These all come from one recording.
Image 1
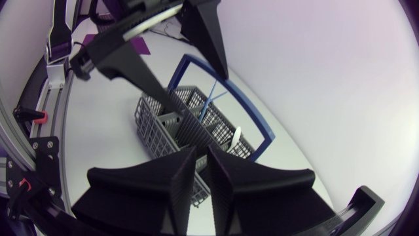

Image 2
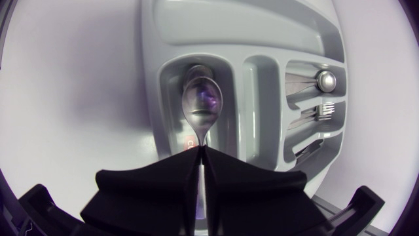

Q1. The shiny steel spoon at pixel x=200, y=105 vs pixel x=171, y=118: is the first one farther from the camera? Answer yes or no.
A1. no

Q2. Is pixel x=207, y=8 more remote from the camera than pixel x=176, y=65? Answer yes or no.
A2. yes

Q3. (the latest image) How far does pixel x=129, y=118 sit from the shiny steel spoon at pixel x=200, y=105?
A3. 0.074 m

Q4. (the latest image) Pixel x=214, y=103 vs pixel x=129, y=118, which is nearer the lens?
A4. pixel x=214, y=103

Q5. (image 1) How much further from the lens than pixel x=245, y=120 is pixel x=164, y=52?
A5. 0.133 m

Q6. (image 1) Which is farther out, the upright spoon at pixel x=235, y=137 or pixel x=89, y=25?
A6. pixel x=89, y=25

